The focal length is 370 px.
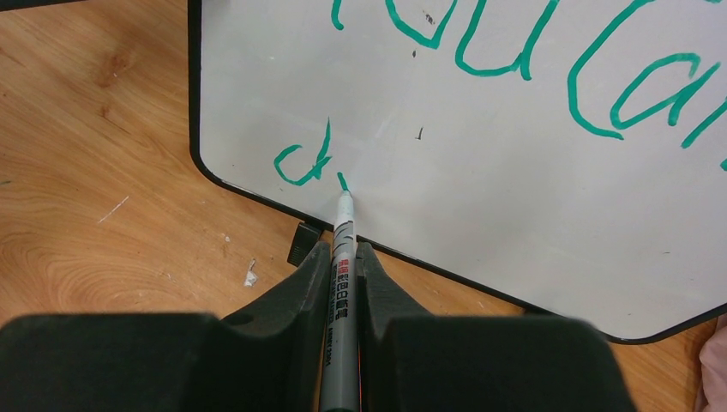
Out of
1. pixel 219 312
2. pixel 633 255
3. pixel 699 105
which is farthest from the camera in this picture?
pixel 219 312

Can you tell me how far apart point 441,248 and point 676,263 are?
11.2 cm

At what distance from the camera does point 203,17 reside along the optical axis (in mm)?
155

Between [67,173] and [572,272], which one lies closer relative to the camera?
[572,272]

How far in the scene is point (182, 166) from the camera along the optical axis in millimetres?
237

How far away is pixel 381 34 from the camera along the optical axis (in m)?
0.144

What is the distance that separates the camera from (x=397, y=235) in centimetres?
20.7

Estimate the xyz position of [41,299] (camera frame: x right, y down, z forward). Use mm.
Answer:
(-183, 55, 209)

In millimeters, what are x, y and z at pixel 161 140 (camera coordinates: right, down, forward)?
(-129, -41, 238)

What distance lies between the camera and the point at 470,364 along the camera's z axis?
0.031 m

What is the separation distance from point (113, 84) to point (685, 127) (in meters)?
0.308

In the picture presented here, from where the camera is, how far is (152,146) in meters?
0.237

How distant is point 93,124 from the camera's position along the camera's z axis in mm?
234

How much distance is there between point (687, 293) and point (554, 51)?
151 mm

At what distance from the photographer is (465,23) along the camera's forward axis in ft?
0.440

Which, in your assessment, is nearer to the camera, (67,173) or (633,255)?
(633,255)

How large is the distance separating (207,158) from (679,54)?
211 mm

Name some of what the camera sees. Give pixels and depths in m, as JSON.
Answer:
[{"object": "grey marker", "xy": [345, 217], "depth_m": 0.170}]
